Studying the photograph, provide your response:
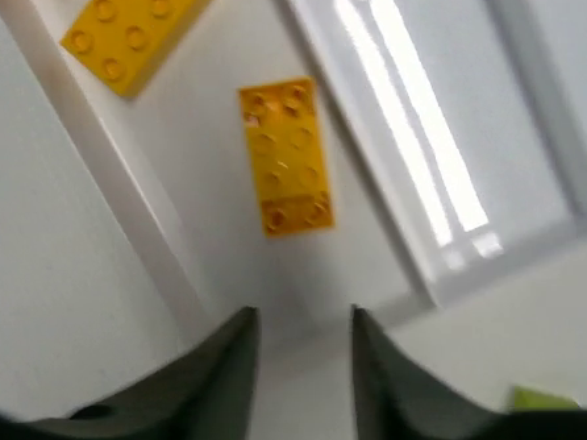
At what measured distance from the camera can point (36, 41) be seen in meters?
0.241

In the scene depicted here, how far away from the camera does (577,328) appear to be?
0.240 m

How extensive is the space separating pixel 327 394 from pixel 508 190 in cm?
13.2

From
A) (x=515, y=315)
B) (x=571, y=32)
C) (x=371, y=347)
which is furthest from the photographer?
(x=515, y=315)

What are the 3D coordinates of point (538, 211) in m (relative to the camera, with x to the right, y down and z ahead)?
(0.113, -0.004, 0.232)

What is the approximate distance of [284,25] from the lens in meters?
0.231

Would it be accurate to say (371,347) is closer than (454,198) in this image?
Yes

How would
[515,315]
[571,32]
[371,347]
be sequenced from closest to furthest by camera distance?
[371,347]
[571,32]
[515,315]

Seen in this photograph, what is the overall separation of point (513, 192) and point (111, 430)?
212 mm

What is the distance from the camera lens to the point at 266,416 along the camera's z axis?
258 mm

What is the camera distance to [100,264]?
0.834ft

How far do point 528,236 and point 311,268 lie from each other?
0.103m

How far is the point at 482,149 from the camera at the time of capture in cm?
23.0

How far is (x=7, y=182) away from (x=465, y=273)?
22.0cm

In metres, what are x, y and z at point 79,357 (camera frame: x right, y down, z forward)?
(-0.108, 0.070, 0.262)

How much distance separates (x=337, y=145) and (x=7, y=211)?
0.160m

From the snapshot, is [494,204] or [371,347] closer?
[371,347]

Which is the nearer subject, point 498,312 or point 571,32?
point 571,32

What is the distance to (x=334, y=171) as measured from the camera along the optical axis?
0.778 feet

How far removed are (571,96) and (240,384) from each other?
0.652 ft

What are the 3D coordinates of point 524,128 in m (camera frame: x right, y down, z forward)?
(0.103, -0.041, 0.228)

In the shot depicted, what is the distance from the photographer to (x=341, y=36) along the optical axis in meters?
0.229

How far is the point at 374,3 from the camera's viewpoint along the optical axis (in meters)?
0.226
